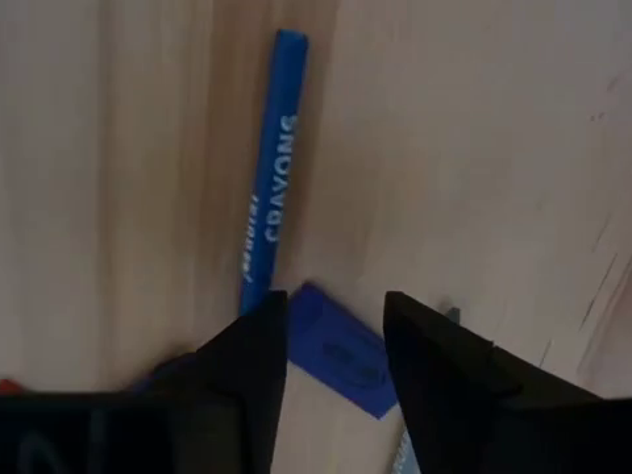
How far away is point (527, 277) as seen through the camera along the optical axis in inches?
5.28

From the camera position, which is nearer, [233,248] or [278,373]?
[278,373]

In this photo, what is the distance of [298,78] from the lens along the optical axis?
0.094 meters

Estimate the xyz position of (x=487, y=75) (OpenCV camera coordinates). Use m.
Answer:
(0.043, -0.041, 0.108)

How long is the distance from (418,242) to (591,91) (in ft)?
0.200

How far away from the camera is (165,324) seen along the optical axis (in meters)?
0.115

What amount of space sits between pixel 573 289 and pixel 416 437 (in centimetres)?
8.7

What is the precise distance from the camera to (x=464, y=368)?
0.067 meters

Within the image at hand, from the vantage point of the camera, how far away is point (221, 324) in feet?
0.389

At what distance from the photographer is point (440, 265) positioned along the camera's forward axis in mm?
126

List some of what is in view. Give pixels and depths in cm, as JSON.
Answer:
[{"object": "longer blue crayon", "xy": [273, 178], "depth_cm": 10.0}]

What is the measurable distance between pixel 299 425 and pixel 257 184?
3.27 inches

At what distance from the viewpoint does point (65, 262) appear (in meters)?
0.104

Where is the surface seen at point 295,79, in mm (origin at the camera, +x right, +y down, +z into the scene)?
(-5, -34, 93)

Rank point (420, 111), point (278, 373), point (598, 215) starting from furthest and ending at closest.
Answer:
point (598, 215) > point (420, 111) > point (278, 373)

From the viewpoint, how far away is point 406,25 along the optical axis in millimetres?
100

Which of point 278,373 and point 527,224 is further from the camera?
point 527,224

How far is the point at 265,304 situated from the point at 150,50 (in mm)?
61
